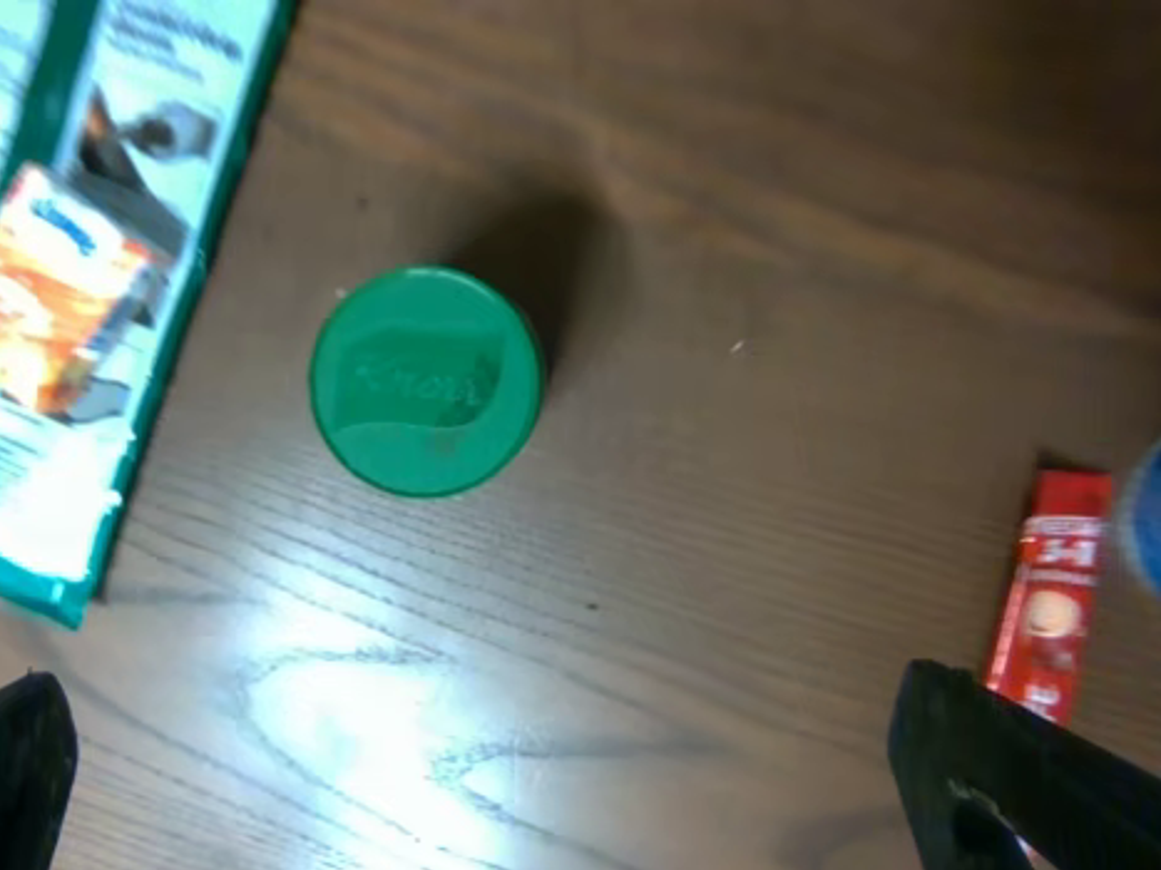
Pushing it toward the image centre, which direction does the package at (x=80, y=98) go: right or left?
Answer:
right
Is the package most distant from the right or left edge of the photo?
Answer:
right
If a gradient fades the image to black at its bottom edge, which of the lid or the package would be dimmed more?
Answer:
the lid
